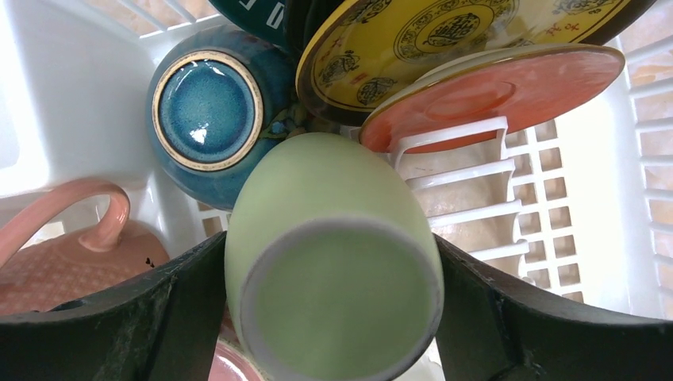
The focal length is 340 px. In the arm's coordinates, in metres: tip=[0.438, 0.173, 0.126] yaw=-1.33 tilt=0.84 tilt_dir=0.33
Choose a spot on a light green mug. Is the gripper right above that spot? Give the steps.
Light green mug: at (335, 289)
Spot straight below the gripper: (327, 240)
Offset right in the picture ~ 0.008 m
Offset up in the picture ~ -0.004 m
Picture right, in the arm's axes = (cos(yaw), sin(yaw)) = (cos(-1.33), sin(-1.33)) = (0.238, -0.971)
Picture up, in the arm's axes = (-sin(yaw), cos(yaw)) = (0.971, 0.238)
Move = offset right * picture right + offset up * picture up = 0.008 * (0.238, -0.971) + (-0.004) * (0.971, 0.238) = (-0.002, -0.009) m
Goal = tip + move = (0.438, 0.173) + (-0.002, -0.009) = (0.436, 0.164) m
Distance to move = sqrt((-0.002)**2 + (-0.009)**2) = 0.009 m
Lined up (within 0.02 m)? 0.009 < 0.02, so yes
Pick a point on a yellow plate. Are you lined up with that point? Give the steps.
Yellow plate: at (384, 40)
Spot straight below the gripper: (327, 240)
Offset right in the picture ~ 0.023 m
Offset up in the picture ~ 0.087 m
Picture right, in the arm's axes = (cos(yaw), sin(yaw)) = (cos(-1.33), sin(-1.33)) = (0.238, -0.971)
Picture up, in the arm's axes = (-sin(yaw), cos(yaw)) = (0.971, 0.238)
Move = offset right * picture right + offset up * picture up = 0.023 * (0.238, -0.971) + 0.087 * (0.971, 0.238) = (0.090, -0.002) m
Goal = tip + move = (0.438, 0.173) + (0.090, -0.002) = (0.528, 0.171) m
Distance to move = sqrt(0.090**2 + (-0.002)**2) = 0.090 m
Lined up (within 0.02 m)? 0.090 >= 0.02, so no
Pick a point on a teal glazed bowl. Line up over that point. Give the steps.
Teal glazed bowl: at (223, 106)
Spot straight below the gripper: (327, 240)
Offset right in the picture ~ -0.057 m
Offset up in the picture ~ 0.063 m
Picture right, in the arm's axes = (cos(yaw), sin(yaw)) = (cos(-1.33), sin(-1.33)) = (0.238, -0.971)
Picture up, in the arm's axes = (-sin(yaw), cos(yaw)) = (0.971, 0.238)
Move = offset right * picture right + offset up * picture up = -0.057 * (0.238, -0.971) + 0.063 * (0.971, 0.238) = (0.048, 0.070) m
Goal = tip + move = (0.438, 0.173) + (0.048, 0.070) = (0.486, 0.243) m
Distance to move = sqrt(0.048**2 + 0.070**2) = 0.085 m
Lined up before moving (within 0.02 m)? 0.085 >= 0.02, so no
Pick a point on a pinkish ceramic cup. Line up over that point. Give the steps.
Pinkish ceramic cup: at (66, 267)
Spot straight below the gripper: (327, 240)
Offset right in the picture ~ -0.136 m
Offset up in the picture ~ -0.020 m
Picture right, in the arm's axes = (cos(yaw), sin(yaw)) = (cos(-1.33), sin(-1.33)) = (0.238, -0.971)
Picture up, in the arm's axes = (-sin(yaw), cos(yaw)) = (0.971, 0.238)
Move = offset right * picture right + offset up * picture up = -0.136 * (0.238, -0.971) + (-0.020) * (0.971, 0.238) = (-0.052, 0.127) m
Goal = tip + move = (0.438, 0.173) + (-0.052, 0.127) = (0.386, 0.300) m
Distance to move = sqrt((-0.052)**2 + 0.127**2) = 0.137 m
Lined up before moving (within 0.02 m)? 0.137 >= 0.02, so no
